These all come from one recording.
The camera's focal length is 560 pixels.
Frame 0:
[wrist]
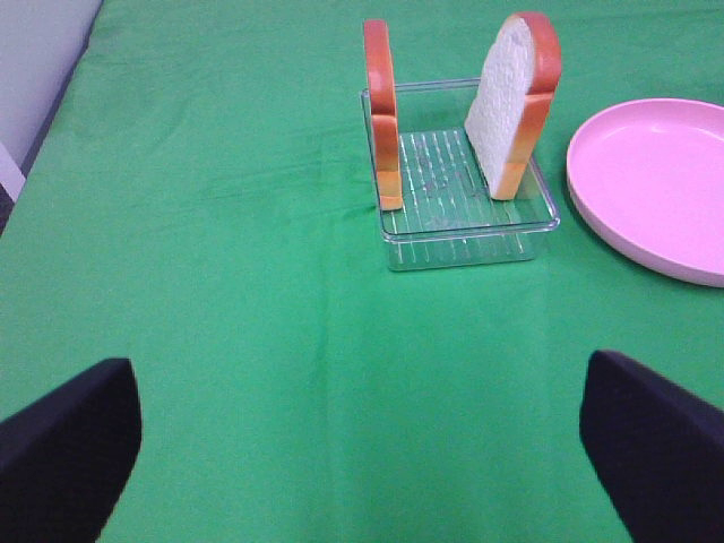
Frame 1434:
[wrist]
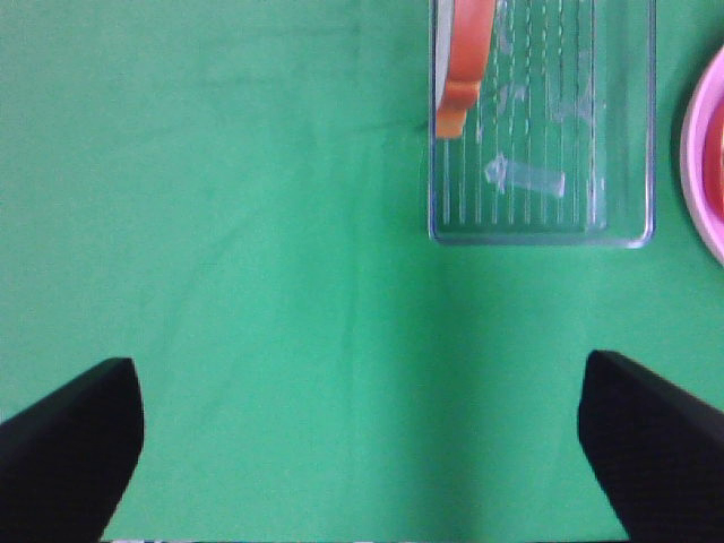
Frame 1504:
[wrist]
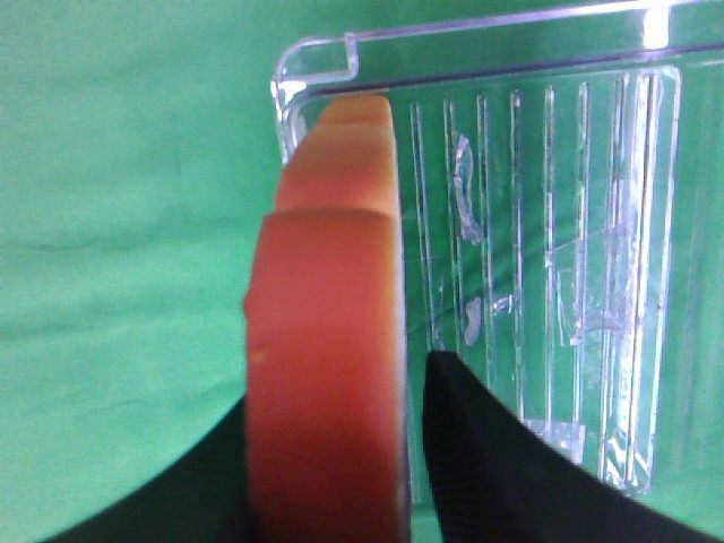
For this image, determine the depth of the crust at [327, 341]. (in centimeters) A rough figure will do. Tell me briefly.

About 7 cm.

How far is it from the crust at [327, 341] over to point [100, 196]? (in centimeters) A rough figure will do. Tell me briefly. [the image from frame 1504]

roughly 16 cm

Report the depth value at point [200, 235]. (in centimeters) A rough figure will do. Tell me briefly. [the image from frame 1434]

Looks like 38 cm.

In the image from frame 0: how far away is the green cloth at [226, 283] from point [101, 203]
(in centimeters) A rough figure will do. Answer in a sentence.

That's roughly 16 cm.

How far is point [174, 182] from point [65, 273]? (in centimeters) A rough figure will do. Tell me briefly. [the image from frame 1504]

roughly 5 cm

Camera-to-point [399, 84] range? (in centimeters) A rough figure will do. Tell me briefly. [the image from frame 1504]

Looks like 18 cm.

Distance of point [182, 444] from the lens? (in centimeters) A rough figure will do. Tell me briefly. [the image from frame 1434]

About 39 cm.

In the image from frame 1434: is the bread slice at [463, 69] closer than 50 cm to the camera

yep

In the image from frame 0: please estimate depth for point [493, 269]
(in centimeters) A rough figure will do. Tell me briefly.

About 45 cm.

